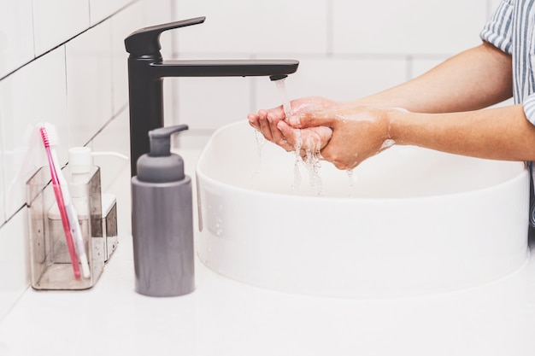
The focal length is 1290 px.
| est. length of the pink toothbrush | 19cm. |
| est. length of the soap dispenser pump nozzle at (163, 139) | 5cm. |
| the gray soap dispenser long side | 20cm. |
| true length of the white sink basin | 41cm. |
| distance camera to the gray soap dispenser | 154cm. |
